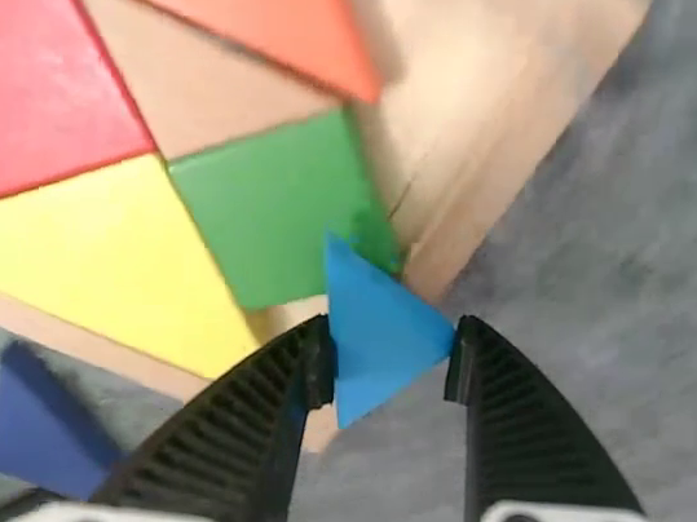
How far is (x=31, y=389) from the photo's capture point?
154mm

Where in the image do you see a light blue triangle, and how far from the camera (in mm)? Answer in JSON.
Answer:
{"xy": [373, 309], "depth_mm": 113}

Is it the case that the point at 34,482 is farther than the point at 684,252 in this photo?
Yes

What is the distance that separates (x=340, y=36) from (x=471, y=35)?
0.078 feet

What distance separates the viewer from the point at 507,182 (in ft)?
0.354

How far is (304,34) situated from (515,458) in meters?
0.075

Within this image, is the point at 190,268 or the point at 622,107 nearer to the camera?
the point at 622,107

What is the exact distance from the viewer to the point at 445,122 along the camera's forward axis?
109mm

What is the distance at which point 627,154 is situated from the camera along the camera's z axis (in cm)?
10.9

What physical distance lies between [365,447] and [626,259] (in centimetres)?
8.4

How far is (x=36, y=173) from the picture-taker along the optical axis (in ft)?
0.377

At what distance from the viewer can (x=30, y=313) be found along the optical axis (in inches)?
5.39

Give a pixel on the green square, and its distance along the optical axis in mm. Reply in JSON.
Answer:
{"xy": [279, 206], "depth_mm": 113}

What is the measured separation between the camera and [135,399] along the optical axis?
16.3 centimetres

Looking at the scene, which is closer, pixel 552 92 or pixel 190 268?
pixel 552 92

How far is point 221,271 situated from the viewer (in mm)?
124

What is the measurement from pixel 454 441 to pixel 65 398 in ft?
0.341

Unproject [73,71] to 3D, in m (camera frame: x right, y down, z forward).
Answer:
(-0.047, -0.033, 0.103)

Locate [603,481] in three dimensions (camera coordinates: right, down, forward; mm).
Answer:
(37, 32, 83)
